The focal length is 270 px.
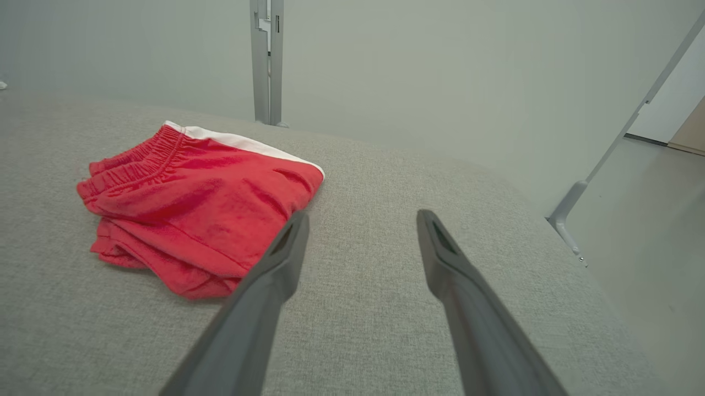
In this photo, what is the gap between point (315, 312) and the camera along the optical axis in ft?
0.641

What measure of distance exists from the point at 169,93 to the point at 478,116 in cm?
84.9

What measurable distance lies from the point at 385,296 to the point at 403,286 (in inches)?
0.77

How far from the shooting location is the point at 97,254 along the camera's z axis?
7.73 inches

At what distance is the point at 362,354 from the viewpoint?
18.0 centimetres

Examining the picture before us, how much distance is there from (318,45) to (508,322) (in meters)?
0.734

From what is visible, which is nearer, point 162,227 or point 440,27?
point 162,227

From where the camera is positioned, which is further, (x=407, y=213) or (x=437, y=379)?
(x=407, y=213)

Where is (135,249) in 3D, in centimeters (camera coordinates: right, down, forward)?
(-15.0, 3.7, 18.6)

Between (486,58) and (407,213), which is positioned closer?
(407,213)

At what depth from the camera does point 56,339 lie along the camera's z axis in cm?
15.2

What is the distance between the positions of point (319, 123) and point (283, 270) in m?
0.741

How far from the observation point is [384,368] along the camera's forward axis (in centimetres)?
17.6

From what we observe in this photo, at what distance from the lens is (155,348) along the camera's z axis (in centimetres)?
16.0

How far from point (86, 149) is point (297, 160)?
237 millimetres

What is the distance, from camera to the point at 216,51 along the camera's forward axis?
668 millimetres

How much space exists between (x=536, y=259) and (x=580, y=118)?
0.664 meters

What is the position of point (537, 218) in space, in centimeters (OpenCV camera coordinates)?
(25.1, 2.9, 35.7)

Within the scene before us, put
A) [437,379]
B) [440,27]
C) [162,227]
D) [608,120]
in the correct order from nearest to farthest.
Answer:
[437,379] < [162,227] < [440,27] < [608,120]

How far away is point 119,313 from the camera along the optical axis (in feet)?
0.557

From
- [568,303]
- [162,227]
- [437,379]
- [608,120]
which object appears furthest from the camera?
[608,120]

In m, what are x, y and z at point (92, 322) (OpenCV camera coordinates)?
(-0.163, 0.080, 0.163)

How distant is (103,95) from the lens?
74.0cm
